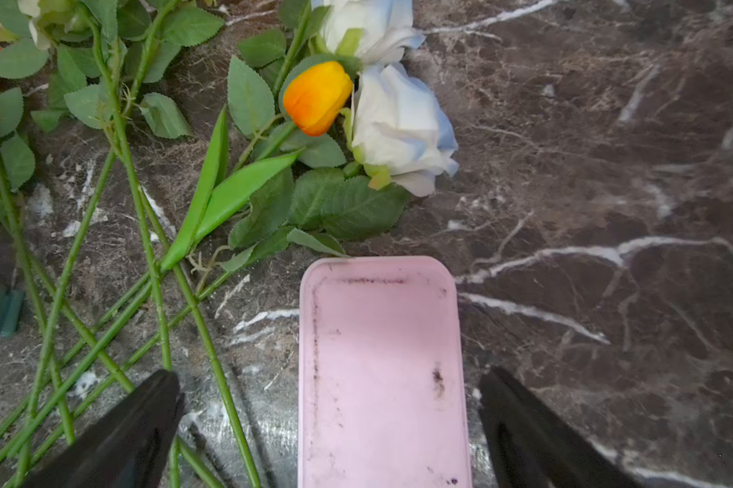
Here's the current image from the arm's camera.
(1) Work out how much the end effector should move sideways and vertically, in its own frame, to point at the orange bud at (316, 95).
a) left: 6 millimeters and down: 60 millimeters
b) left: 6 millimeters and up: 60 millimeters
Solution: b) left: 6 millimeters and up: 60 millimeters
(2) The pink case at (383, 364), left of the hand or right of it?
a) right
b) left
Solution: a) right
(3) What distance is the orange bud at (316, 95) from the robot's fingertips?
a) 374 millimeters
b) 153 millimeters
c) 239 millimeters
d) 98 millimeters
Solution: b) 153 millimeters
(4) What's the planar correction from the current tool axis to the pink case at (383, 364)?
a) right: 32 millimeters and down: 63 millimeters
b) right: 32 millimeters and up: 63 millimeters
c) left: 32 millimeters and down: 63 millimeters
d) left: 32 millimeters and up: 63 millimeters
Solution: a) right: 32 millimeters and down: 63 millimeters
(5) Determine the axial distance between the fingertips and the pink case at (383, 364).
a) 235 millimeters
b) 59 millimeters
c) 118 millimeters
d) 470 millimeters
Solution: b) 59 millimeters
